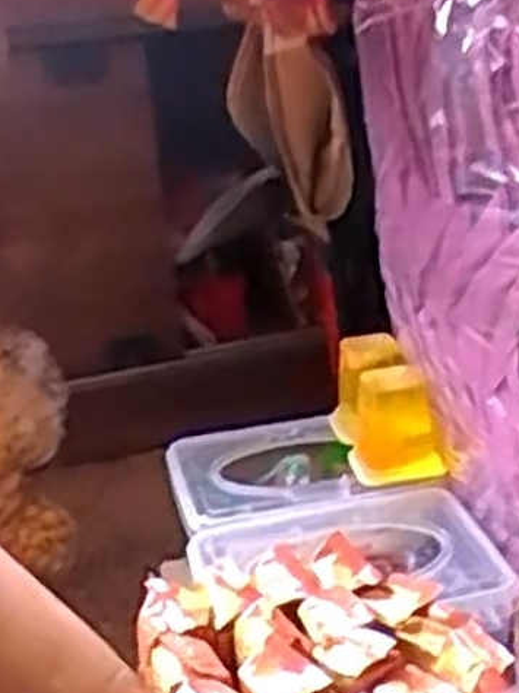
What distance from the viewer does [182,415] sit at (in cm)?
155.4

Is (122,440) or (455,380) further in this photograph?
(122,440)

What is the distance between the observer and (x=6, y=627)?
1.117ft

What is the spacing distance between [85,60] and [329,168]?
18.14 inches

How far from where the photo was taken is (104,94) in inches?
57.17

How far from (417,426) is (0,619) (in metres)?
0.570

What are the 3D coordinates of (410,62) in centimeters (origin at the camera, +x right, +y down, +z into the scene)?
(10.0, -18.3, 79.0)

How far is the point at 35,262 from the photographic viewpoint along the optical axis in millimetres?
1521

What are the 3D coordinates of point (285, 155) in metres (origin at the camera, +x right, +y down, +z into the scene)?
(0.027, -0.173, 1.118)

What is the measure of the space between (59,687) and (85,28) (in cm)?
120.6

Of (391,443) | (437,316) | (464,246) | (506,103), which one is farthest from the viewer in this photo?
(391,443)

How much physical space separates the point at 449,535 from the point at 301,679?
24.8cm

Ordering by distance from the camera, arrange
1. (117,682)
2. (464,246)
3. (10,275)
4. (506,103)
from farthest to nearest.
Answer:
(10,275) > (464,246) > (506,103) > (117,682)

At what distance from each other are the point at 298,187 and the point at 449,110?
1.252 ft

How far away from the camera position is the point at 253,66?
114.4cm

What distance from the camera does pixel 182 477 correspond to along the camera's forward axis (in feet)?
2.920

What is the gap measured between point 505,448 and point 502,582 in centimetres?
8.6

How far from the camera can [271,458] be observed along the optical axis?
0.987 metres

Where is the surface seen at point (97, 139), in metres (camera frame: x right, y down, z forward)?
(-0.185, -0.237, 1.449)

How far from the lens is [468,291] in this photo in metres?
0.728

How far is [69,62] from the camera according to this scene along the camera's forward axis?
4.640 feet

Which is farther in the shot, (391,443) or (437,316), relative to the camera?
(391,443)

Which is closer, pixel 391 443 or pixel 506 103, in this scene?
pixel 506 103
